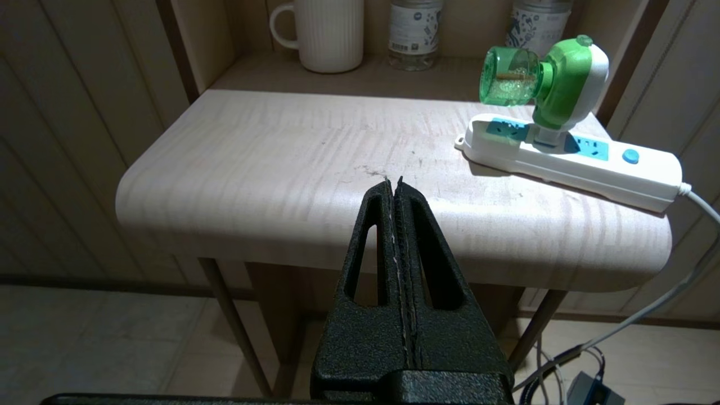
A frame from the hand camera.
> If the robot picked up the white power strip, would it need to carry it left or right to reach the white mug?
left
> For the white power strip to reach the white mug, which depth direction relative to the camera is needed: farther or closer?
farther
> Hey, can you tell me if the white power strip is wider than 0.07 m? Write 1 for yes and 0 for no.
0
> To get the white power strip to the white mug, which way does it have to go in the frame: down or up?
up
